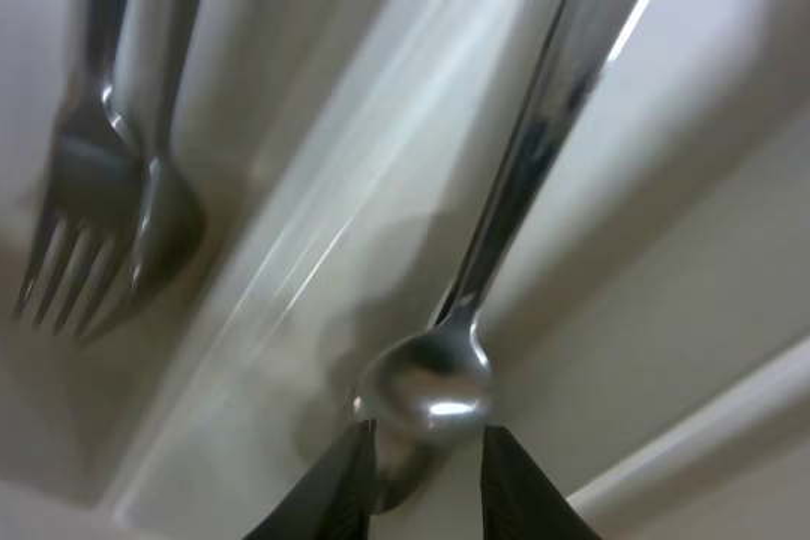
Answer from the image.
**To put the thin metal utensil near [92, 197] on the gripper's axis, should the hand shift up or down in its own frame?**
up

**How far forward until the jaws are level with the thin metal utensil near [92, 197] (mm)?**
57

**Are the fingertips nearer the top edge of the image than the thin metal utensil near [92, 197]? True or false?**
false

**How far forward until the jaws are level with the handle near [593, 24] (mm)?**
49

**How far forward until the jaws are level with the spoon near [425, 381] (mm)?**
45

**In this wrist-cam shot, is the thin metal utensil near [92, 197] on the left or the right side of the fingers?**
left

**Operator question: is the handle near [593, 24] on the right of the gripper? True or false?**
true

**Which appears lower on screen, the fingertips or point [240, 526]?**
point [240, 526]

